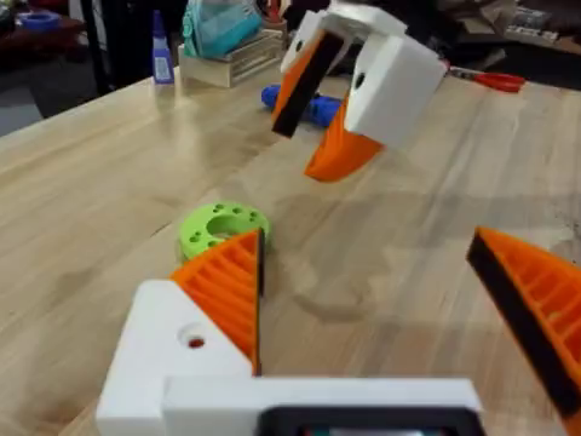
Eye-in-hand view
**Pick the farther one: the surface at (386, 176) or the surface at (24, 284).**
It's the surface at (386, 176).

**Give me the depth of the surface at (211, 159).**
Around 57.0 cm.

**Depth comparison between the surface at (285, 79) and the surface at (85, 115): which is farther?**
Looks like the surface at (85, 115).

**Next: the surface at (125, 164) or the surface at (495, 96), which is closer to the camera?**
Going with the surface at (125, 164).

